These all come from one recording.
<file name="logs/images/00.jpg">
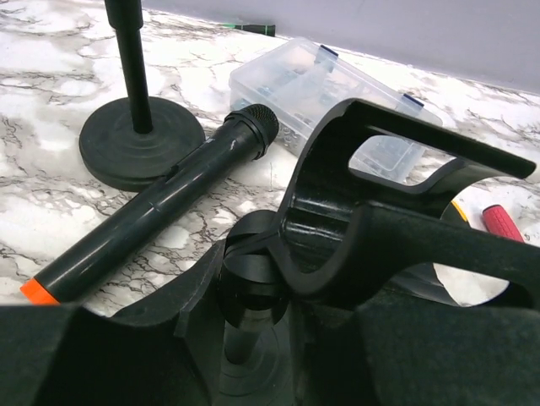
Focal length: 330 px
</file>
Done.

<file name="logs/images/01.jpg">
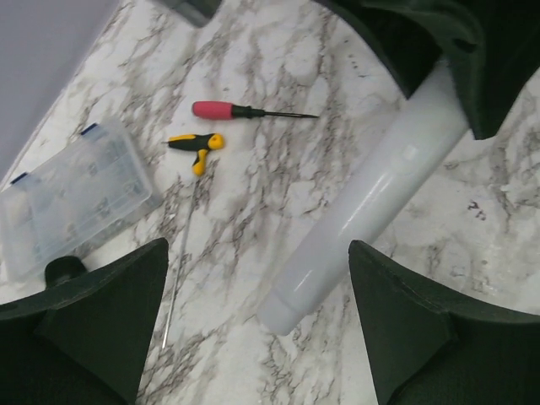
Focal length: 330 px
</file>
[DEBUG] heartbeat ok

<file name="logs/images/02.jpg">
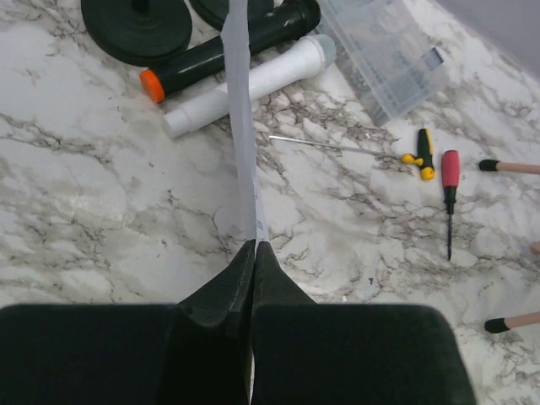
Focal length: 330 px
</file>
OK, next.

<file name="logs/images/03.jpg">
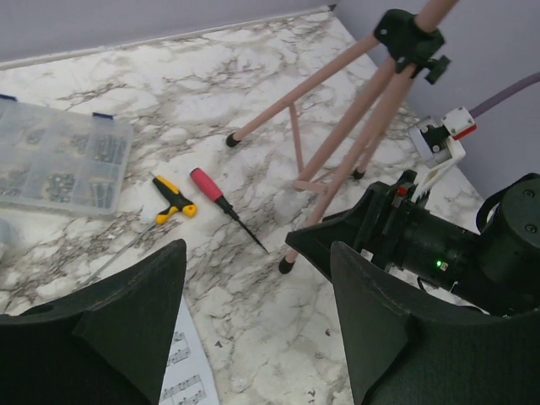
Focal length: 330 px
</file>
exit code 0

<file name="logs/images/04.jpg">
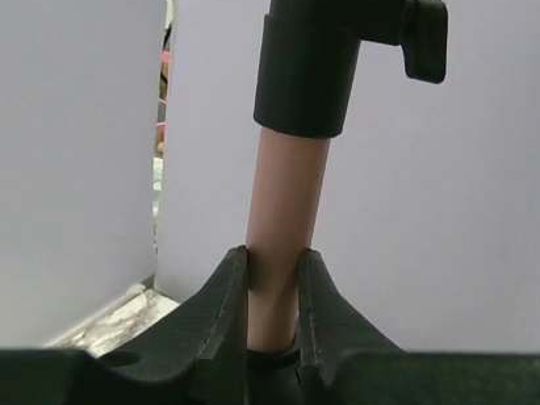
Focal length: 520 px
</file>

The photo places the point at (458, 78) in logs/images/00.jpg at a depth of 0.512 meters.
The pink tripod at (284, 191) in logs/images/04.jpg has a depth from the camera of 0.131 meters.
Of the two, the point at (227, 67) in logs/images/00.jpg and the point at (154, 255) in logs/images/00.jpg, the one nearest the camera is the point at (154, 255) in logs/images/00.jpg.
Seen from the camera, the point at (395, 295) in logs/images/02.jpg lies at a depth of 0.428 meters.
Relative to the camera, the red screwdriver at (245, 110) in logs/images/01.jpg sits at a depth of 0.410 meters.
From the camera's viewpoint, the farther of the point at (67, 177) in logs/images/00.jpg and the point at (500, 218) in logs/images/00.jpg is the point at (500, 218) in logs/images/00.jpg.
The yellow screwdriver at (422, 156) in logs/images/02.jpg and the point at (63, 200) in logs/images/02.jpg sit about 0.450 meters from each other.
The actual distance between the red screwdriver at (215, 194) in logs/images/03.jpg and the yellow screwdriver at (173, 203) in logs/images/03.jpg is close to 0.060 meters.
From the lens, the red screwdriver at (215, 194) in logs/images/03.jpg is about 0.478 meters away.
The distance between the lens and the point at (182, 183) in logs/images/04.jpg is 0.706 meters.
